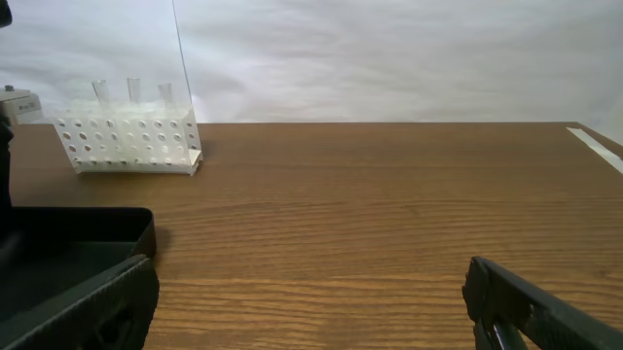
dist the white rack @ 128,145 to point 315,72, in inches? Use a full sentence.
The 3D distance between the white rack @ 128,145 and point 315,72 comes to 13.1 inches.
Please estimate how far point 530,179 lies from point 494,78. In inches, please. Use a full sentence.
Taking depth into account, point 530,179 and point 494,78 are 8.9 inches apart.
How far is point 338,17 beyond the white rack @ 128,145 as seen from the camera, in inches? Use a full sentence.
Behind the white rack @ 128,145, at a greater camera distance, sits point 338,17, by 3.0 inches.
Distance, point 441,110 to point 338,17, in inches? Use a full sentence.
The distance of point 441,110 from point 338,17 is about 10.5 inches.
Camera distance of point 256,142, in inches? Use a full sentence.
Point 256,142 sits 22.0 inches from the camera.
